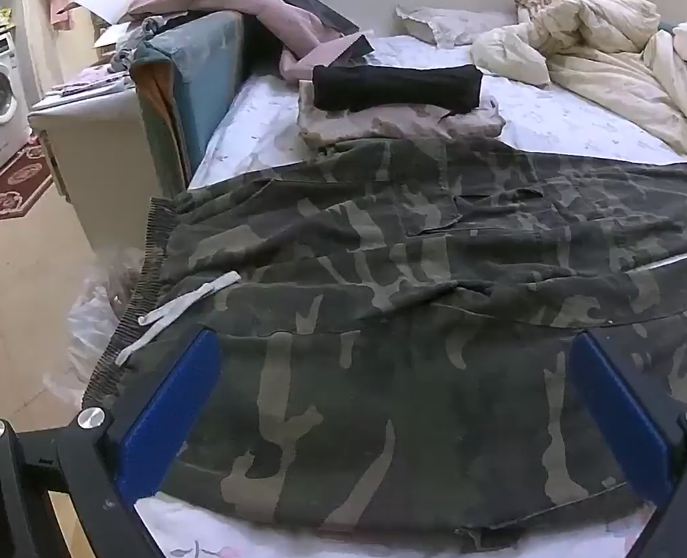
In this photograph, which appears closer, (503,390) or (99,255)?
(503,390)

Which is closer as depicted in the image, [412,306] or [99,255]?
[412,306]

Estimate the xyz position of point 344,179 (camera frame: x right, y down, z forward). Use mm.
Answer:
(1, -130, 526)

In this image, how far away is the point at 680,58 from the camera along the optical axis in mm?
610

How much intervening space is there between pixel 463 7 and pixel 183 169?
149.6 centimetres

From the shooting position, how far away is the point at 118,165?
757mm

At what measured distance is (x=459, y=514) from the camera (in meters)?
0.220

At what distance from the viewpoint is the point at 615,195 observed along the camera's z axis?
0.494 metres

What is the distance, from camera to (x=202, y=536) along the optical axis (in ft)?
0.739

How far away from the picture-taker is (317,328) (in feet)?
1.118

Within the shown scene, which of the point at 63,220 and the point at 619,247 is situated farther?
the point at 63,220

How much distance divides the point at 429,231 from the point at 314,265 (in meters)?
0.143

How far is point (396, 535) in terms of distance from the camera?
0.735 ft

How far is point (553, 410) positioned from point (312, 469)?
7.18 inches

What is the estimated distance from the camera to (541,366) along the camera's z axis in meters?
0.308

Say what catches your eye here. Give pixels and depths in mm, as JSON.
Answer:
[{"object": "black garment", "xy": [398, 92], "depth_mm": 565}, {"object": "white drawstring", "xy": [179, 310], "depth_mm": 354}]

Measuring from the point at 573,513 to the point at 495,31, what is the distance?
4.010ft

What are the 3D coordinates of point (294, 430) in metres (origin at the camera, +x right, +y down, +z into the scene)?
(-0.036, 0.106, 0.272)
